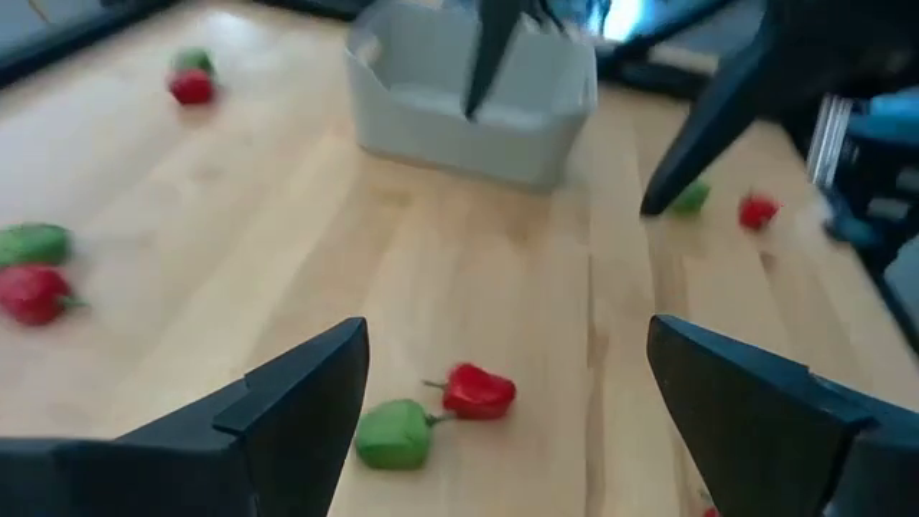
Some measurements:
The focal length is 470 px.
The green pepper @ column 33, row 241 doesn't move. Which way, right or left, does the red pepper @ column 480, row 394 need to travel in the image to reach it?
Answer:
Left
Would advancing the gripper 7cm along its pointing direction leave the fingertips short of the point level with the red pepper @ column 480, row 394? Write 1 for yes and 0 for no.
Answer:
1
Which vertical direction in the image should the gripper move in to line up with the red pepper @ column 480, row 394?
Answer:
Down
